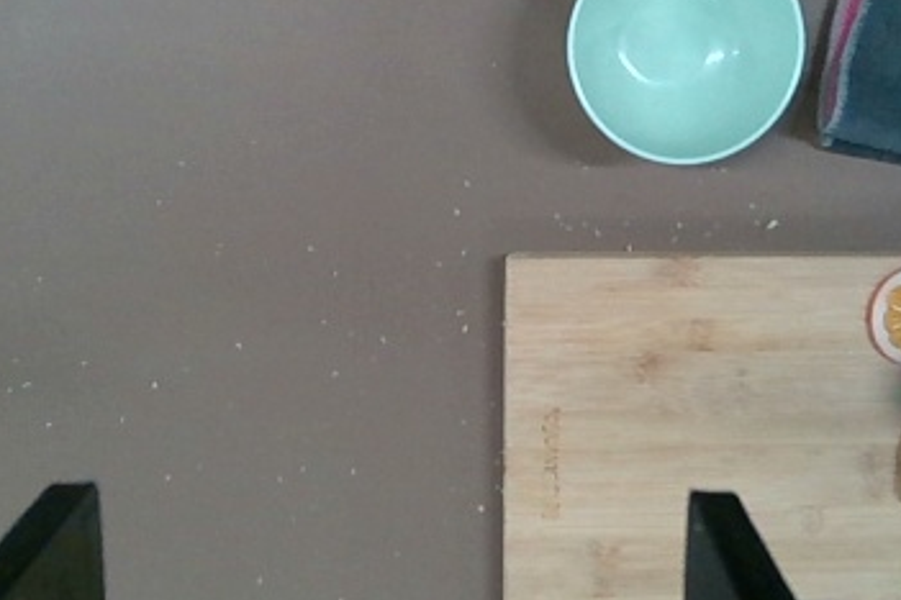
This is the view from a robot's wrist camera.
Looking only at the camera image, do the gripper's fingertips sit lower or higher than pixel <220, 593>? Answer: higher
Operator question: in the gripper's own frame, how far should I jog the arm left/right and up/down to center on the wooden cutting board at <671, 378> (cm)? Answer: right 12.9 cm / down 11.3 cm
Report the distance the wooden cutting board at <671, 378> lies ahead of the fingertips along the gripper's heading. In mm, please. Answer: about 385 mm
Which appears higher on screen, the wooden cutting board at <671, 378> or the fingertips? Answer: the wooden cutting board at <671, 378>
